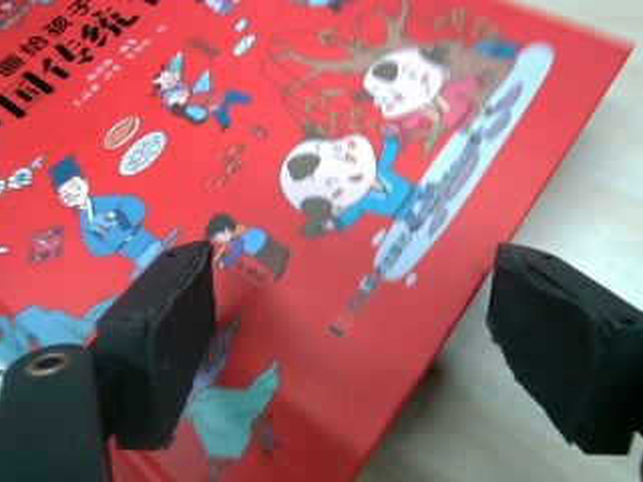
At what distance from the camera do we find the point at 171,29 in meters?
0.151

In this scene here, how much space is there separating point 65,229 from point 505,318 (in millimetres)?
116

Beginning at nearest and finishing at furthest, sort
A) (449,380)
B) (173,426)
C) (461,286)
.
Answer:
(173,426) → (461,286) → (449,380)

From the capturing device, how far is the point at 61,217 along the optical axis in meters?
0.124

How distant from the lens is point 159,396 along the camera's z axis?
6.4 cm

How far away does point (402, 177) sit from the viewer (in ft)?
0.384

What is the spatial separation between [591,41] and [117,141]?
14.6 cm

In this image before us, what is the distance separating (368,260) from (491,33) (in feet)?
0.277

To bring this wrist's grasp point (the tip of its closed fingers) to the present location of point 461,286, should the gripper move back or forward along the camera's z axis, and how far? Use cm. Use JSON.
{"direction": "back", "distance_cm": 2.2}

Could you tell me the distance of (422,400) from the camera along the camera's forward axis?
0.376 ft

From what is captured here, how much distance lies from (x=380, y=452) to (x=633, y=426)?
2.38 inches

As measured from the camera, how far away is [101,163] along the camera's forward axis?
13.0cm

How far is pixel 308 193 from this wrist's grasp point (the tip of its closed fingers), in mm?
22

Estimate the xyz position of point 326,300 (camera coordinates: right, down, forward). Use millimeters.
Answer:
(1, 14, 105)

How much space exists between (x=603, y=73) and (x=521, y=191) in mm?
47

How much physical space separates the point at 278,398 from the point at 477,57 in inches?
4.41

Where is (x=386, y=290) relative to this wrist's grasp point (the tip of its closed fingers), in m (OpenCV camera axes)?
(0.009, 0.005, -0.008)

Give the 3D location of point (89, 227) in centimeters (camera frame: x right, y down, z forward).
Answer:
(-6.5, -0.4, 12.1)

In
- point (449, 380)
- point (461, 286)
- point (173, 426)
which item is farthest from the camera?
point (449, 380)

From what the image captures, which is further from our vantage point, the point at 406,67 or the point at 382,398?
the point at 406,67

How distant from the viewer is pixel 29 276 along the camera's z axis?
0.384 ft

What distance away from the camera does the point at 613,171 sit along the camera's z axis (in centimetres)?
13.9

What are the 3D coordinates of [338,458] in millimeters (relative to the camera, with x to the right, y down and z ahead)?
(3, 42, 85)

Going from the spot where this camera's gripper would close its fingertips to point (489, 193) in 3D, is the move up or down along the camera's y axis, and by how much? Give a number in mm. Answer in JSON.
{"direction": "up", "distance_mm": 18}

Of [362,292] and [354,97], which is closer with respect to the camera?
[362,292]

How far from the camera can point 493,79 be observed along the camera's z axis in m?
0.127
